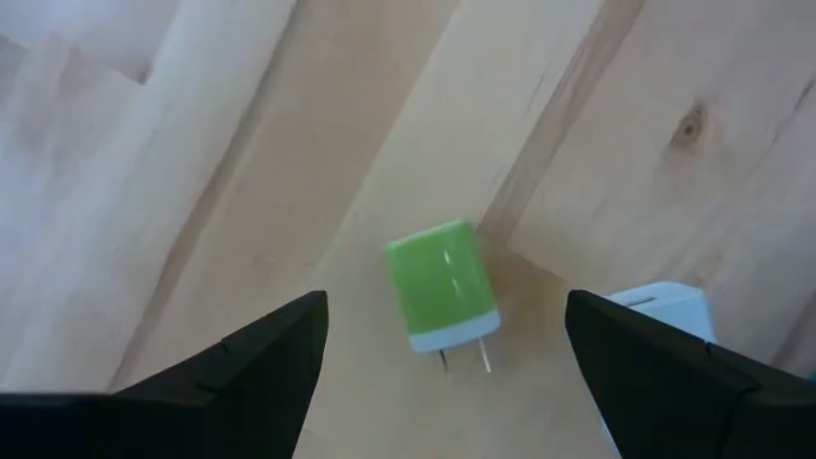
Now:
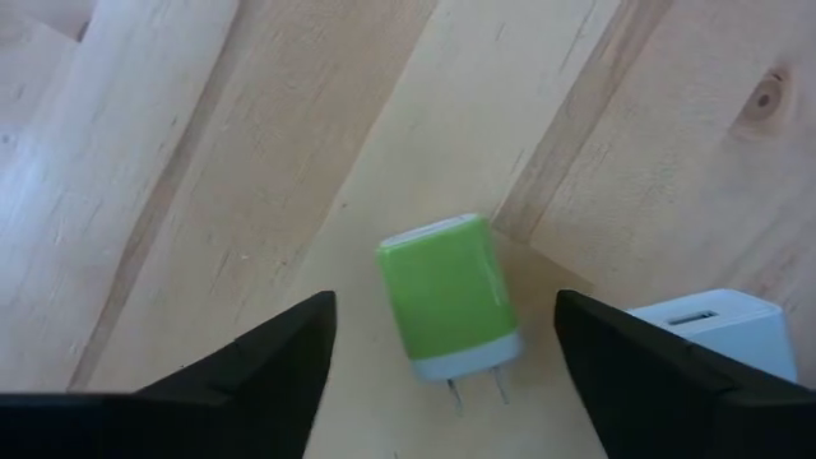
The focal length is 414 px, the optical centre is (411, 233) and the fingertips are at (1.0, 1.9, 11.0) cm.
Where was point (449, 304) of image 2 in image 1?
[441, 288]
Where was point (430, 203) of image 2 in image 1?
[426, 212]
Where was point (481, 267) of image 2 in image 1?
[466, 259]
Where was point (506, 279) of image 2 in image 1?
[488, 272]
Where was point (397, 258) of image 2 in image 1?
[401, 252]
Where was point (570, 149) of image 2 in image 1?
[538, 170]
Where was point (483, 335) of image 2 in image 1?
[469, 313]
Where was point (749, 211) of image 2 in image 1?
[683, 217]
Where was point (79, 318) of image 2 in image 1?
[126, 313]
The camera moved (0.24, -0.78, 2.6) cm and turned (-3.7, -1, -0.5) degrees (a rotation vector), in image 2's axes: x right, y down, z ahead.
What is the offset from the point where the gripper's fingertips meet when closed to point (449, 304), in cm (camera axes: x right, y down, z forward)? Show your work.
In image 1: (441, 288)
Lens distortion: small
With the camera's turn undone = (441, 288) rotated by (3.7, 1, 0.5) degrees = (448, 261)
Parallax in y = 261 - 304 = -43 px
Pixels from centre = 261 - 233 = 28 px
Depth = (focal length * move down - pixels from centre * move ahead) / parallax = (414 * (-0.78) - 28 * 2.6) / (-43) = (-322.92 - 72.8) / (-43) = -395.72 / (-43) = 9.2 cm
Right of the camera = (x - centre x) * depth / focal length = (449 - 411) * 9.2 / 414 = 0.8 cm
Down from the camera = (y - centre y) * depth / focal length = (304 - 233) * 9.2 / 414 = 1.6 cm
Offset = (right, down, depth) - fingertips = (0.8, 1.6, 9.2) - (1.0, 1.9, 11.0) = (-0.2, -0.3, -1.8) cm
Between the fingers? yes
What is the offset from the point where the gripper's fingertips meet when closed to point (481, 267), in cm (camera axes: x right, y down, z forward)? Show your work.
In image 1: (466, 259)
Lens distortion: small
With the camera's turn undone = (466, 259) rotated by (3.7, 1, 0.5) degrees = (473, 233)
Parallax in y = 233 - 267 = -34 px
Pixels from centre = 233 - 233 = 0 px
Depth = (focal length * move down - pixels from centre * move ahead) / parallax = (414 * (-0.78) - 0 * 2.6) / (-34) = (-322.92 - 0) / (-34) = -322.92 / (-34) = 9.5 cm
Right of the camera = (x - centre x) * depth / focal length = (481 - 411) * 9.5 / 414 = 1.6 cm
Down from the camera = (y - centre y) * depth / focal length = (267 - 233) * 9.5 / 414 = 0.8 cm
Offset = (right, down, depth) - fingertips = (1.6, 0.8, 9.5) - (1.0, 1.9, 11.0) = (0.6, -1.1, -1.5) cm
Between the fingers? maybe
